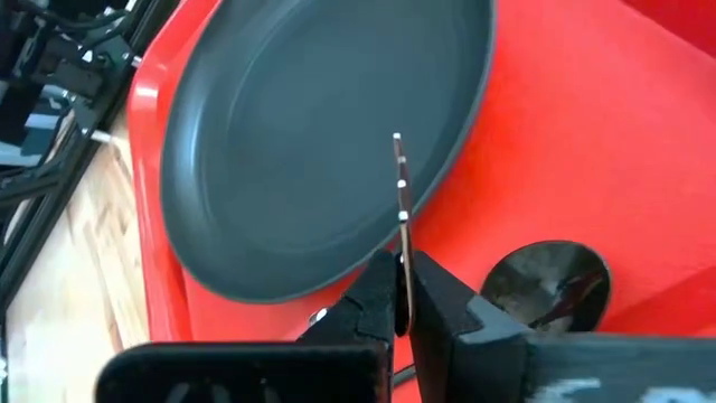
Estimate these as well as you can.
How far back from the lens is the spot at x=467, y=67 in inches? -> The spot at x=467, y=67 sits 6.7 inches from the camera.
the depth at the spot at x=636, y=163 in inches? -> By my estimate, the spot at x=636, y=163 is 5.5 inches from the camera.
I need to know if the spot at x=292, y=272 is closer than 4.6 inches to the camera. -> No
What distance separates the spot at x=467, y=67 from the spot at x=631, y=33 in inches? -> distance from the spot at x=467, y=67 to the spot at x=631, y=33 is roughly 2.7 inches
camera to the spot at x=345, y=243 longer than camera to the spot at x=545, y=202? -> Yes
